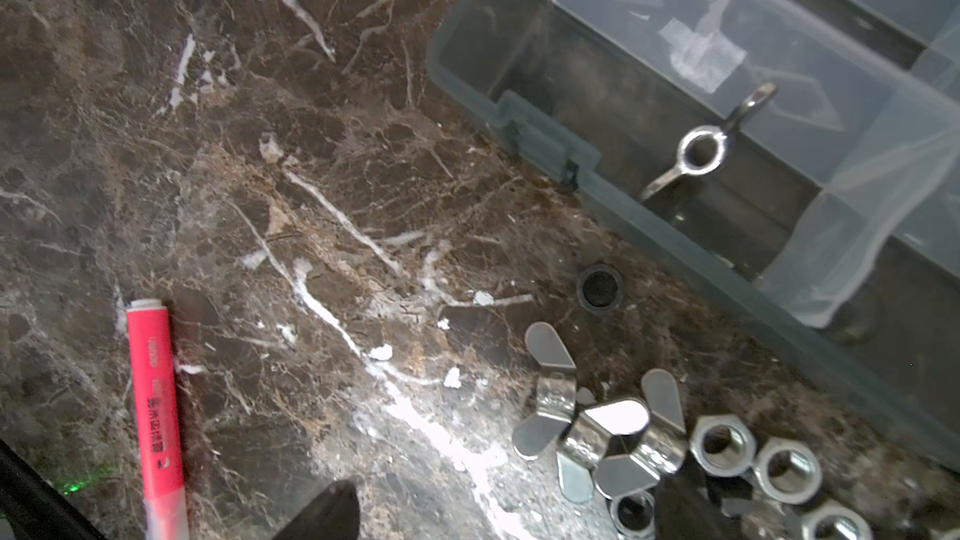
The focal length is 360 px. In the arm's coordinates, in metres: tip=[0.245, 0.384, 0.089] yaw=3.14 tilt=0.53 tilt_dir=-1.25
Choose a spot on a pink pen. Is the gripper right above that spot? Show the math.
Pink pen: pixel (146, 313)
Where the gripper would land: (530, 424)
Error right in the image ~ -0.204 m
Error up in the image ~ 0.046 m
Image right, in the arm's axes = (cos(yaw), sin(yaw)) = (cos(3.14), sin(3.14)) = (-1.000, 0.002)
Image up, in the arm's axes = (-sin(yaw), cos(yaw)) = (-0.002, -1.000)
Move = error right * image right + error up * image up = -0.204 * (-1.000, 0.002) + 0.046 * (-0.002, -1.000) = (0.204, -0.046) m
Goal = tip + move = (0.245, 0.384) + (0.204, -0.046) = (0.449, 0.338) m
Distance to move = sqrt(0.204**2 + (-0.046)**2) = 0.209 m
Lined up (within 0.02 m)? 0.209 >= 0.02, so no
